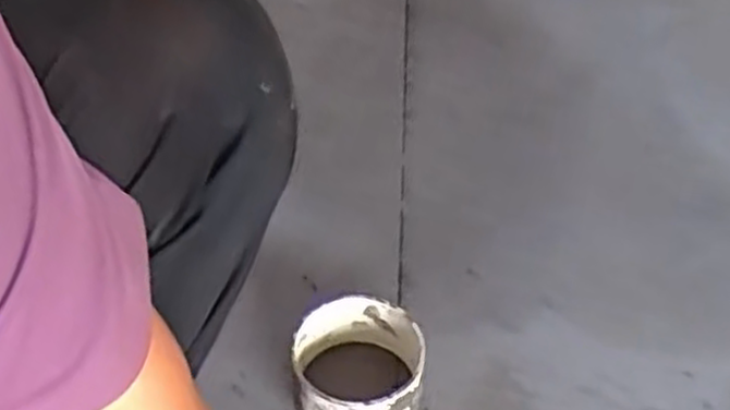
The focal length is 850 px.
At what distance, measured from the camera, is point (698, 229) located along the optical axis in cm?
90.8

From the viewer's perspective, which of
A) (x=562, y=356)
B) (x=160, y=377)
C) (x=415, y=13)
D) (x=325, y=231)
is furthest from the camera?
(x=415, y=13)

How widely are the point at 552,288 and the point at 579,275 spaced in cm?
3.7

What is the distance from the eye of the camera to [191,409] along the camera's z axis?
34.9cm

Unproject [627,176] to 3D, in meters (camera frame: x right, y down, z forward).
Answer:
(0.319, -0.035, 1.017)

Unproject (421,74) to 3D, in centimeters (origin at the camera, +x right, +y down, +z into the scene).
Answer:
(7.6, -17.5, 113.7)

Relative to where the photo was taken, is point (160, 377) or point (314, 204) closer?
point (160, 377)

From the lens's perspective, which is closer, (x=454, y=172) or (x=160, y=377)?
(x=160, y=377)

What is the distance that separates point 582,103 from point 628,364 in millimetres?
422

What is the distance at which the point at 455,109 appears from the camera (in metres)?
1.10

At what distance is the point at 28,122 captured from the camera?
0.28 m

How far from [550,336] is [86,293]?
0.56 meters

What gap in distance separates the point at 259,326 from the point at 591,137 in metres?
0.51

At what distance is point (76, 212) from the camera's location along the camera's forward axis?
0.30m

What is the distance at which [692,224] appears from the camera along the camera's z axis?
3.017ft

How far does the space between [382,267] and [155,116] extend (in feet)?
1.67

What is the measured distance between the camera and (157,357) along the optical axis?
33.3cm

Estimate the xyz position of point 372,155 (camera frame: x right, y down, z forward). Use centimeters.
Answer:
(0.8, -5.6, 95.9)

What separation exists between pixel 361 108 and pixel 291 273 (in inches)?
11.49

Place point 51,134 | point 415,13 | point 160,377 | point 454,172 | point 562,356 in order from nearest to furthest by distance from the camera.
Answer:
point 51,134
point 160,377
point 562,356
point 454,172
point 415,13

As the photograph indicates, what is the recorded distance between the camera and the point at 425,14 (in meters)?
1.19

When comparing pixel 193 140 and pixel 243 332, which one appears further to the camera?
pixel 243 332

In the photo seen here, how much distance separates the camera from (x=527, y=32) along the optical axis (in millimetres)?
1148
